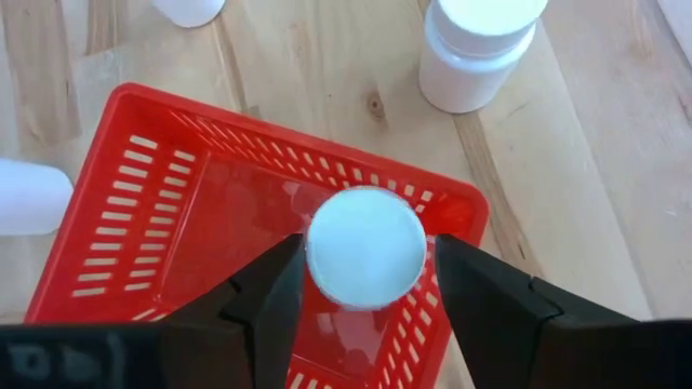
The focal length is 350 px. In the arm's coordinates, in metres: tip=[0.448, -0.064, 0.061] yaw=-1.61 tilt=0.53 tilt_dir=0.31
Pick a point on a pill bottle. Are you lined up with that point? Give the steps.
Pill bottle: at (366, 247)
Spot straight below the gripper: (378, 251)
Error right in the image: about -0.003 m
Error up in the image: about 0.001 m
Image right, in the arm's axes = (cos(yaw), sin(yaw)) = (cos(-1.61), sin(-1.61)) = (-0.039, -0.999)
Image up, in the arm's axes = (-sin(yaw), cos(yaw)) = (0.999, -0.039)
Move = error right * image right + error up * image up = -0.003 * (-0.039, -0.999) + 0.001 * (0.999, -0.039) = (0.001, 0.003) m
New position = tip + move = (0.448, -0.064) + (0.001, 0.003) = (0.449, -0.061) m
Length of the move = sqrt(0.001^2 + 0.003^2) = 0.003 m
Lined up (within 0.02 m)? 0.003 < 0.02, so yes
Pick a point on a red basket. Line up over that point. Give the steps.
Red basket: at (142, 185)
Spot straight below the gripper: (378, 251)
Error right in the image: about -0.113 m
Error up in the image: about 0.028 m
Image right, in the arm's axes = (cos(yaw), sin(yaw)) = (cos(-1.61), sin(-1.61)) = (-0.039, -0.999)
Image up, in the arm's axes = (-sin(yaw), cos(yaw)) = (0.999, -0.039)
Move = error right * image right + error up * image up = -0.113 * (-0.039, -0.999) + 0.028 * (0.999, -0.039) = (0.032, 0.112) m
New position = tip + move = (0.448, -0.064) + (0.032, 0.112) = (0.480, 0.048) m
Length of the move = sqrt(0.032^2 + 0.112^2) = 0.116 m
Lined up before the move (within 0.02 m)? 0.116 >= 0.02, so no
